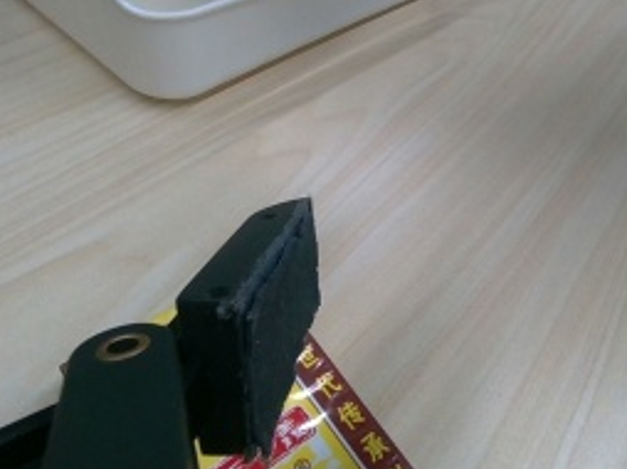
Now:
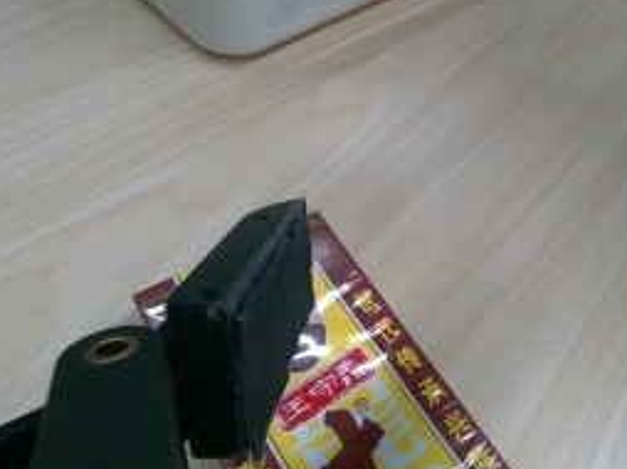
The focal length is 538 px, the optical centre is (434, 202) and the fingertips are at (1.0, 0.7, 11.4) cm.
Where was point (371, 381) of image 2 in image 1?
[312, 440]
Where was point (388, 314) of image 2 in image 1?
[330, 368]
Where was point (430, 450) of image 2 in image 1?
out of view
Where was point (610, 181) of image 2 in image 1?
[554, 215]
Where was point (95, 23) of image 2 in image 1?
[24, 71]
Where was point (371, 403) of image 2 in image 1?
[313, 464]
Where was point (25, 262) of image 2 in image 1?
out of view
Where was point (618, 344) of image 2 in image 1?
[563, 380]
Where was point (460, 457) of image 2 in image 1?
out of view
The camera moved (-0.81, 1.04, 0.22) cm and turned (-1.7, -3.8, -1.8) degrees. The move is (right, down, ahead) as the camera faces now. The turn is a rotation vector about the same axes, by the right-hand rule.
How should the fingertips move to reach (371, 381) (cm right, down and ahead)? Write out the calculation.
Same point in image 1: (312, 440)
Lens distortion: small
With the camera's turn undone = (312, 440) rotated by (1.7, 3.8, 1.8) degrees = (343, 415)
Shift in y = 415 - 381 = 34 px
Pixels from centre = 415 - 202 = 213 px
Depth = (focal length * move down - pixels from centre * move ahead) / shift = (538 * 1.04 - 213 * 0.22) / 34 = (559.52 - 46.86) / 34 = 512.66 / 34 = 15.1 cm
Right of the camera = (x - centre x) * depth / focal length = (371 - 434) * 15.1 / 538 = -1.8 cm
Down from the camera = (y - centre y) * depth / focal length = (381 - 202) * 15.1 / 538 = 5.0 cm
Offset = (right, down, depth) - fingertips = (-1.8, 5.0, 15.1) - (1.0, 0.7, 11.4) = (-2.8, 4.3, 3.7) cm
Would the fingertips close on that exact spot? no
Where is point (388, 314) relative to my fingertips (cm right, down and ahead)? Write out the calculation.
Same point in image 1: (330, 368)
Lens distortion: small
With the camera's turn undone = (330, 368) rotated by (1.7, 3.8, 1.8) degrees = (363, 346)
Shift in y = 346 - 314 = 32 px
Pixels from centre = 346 - 202 = 144 px
Depth = (focal length * move down - pixels from centre * move ahead) / shift = (538 * 1.04 - 144 * 0.22) / 32 = (559.52 - 31.68) / 32 = 527.84 / 32 = 16.5 cm
Right of the camera = (x - centre x) * depth / focal length = (388 - 434) * 16.5 / 538 = -1.4 cm
Down from the camera = (y - centre y) * depth / focal length = (314 - 202) * 16.5 / 538 = 3.4 cm
Offset = (right, down, depth) - fingertips = (-1.4, 3.4, 16.5) - (1.0, 0.7, 11.4) = (-2.4, 2.7, 5.1) cm
Would the fingertips close on that exact spot? no
